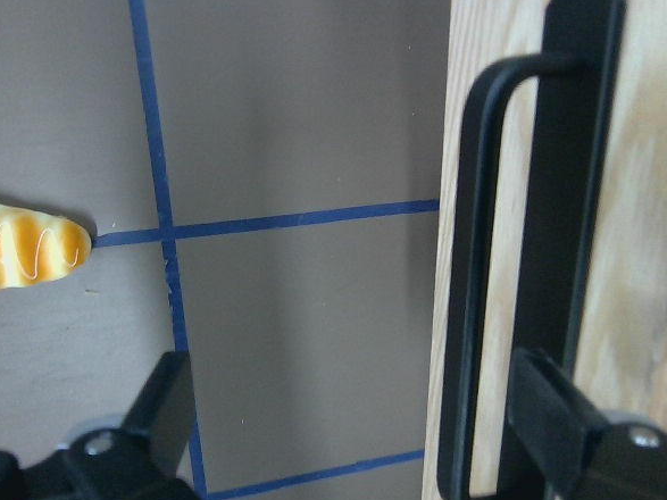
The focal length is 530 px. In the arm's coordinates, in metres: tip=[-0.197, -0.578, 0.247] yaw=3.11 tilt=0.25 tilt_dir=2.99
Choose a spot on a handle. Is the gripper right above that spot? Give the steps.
Handle: at (574, 66)
Spot straight below the gripper: (252, 209)
Gap right in the image ≈ 0.079 m
Gap up in the image ≈ 0.086 m
Image right, in the arm's axes = (cos(yaw), sin(yaw)) = (cos(3.11), sin(3.11)) = (-1.000, 0.032)
Image up, in the arm's axes = (-sin(yaw), cos(yaw)) = (-0.032, -1.000)
Move = gap right * image right + gap up * image up = 0.079 * (-1.000, 0.032) + 0.086 * (-0.032, -1.000) = (-0.082, -0.083) m
Goal = tip + move = (-0.197, -0.578) + (-0.082, -0.083) = (-0.279, -0.661) m
Distance to move = sqrt((-0.082)^2 + (-0.083)^2) = 0.117 m
Lined up (within 0.02 m)? 0.117 >= 0.02, so no
